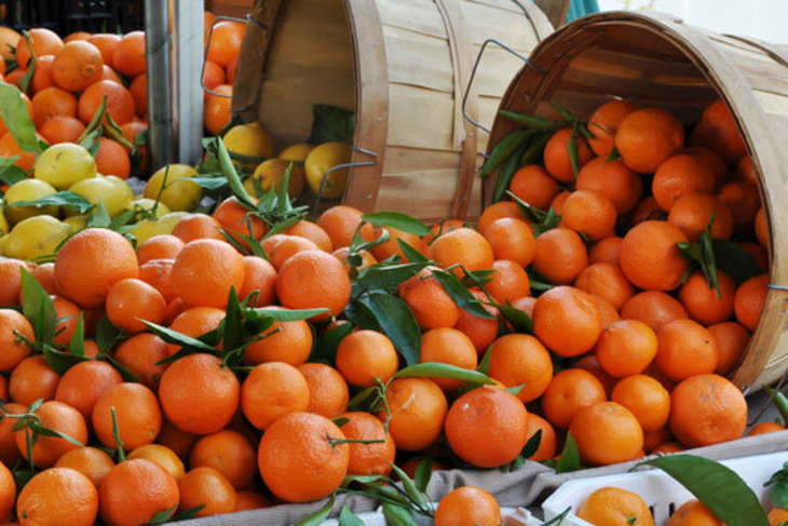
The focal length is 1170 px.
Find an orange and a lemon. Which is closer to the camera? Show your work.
Orange: at (302, 457), depth ~ 86.0 cm
Lemon: at (105, 192), depth ~ 143.1 cm
Depths: 86.0 < 143.1
Closer to the camera: orange
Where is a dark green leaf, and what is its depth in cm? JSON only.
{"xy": [395, 323], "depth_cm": 100.9}
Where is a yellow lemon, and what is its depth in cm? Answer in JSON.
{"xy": [65, 165], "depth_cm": 145.5}
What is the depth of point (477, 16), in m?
1.57
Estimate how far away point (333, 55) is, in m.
1.65
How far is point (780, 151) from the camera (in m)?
1.03
